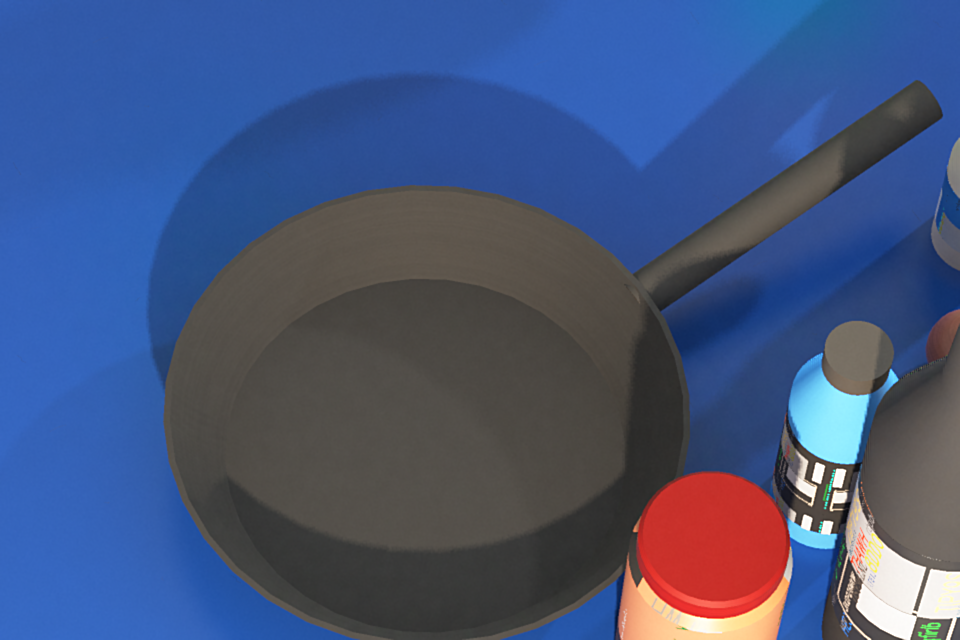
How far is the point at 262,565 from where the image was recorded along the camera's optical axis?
1.732 metres

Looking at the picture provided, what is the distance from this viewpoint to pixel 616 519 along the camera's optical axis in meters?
1.756

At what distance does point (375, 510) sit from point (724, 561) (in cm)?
21.0

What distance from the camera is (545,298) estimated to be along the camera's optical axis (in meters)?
1.810

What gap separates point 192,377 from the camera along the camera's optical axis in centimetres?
175.7

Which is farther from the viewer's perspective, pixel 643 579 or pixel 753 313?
pixel 753 313

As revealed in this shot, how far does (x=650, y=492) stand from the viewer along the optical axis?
68.52 inches

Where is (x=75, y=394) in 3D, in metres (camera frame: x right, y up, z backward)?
(-0.189, -0.035, -1.788)

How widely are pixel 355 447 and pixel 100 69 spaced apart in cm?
24.7

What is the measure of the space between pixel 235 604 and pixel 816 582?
26.6 centimetres

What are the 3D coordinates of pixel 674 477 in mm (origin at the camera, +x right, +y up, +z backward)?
(88, -71, -1727)

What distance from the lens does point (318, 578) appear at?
174.0 centimetres

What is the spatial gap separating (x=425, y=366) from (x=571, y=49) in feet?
0.646

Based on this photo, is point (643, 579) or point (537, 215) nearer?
point (643, 579)

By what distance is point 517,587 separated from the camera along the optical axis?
1742mm

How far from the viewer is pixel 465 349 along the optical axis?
1.803 metres
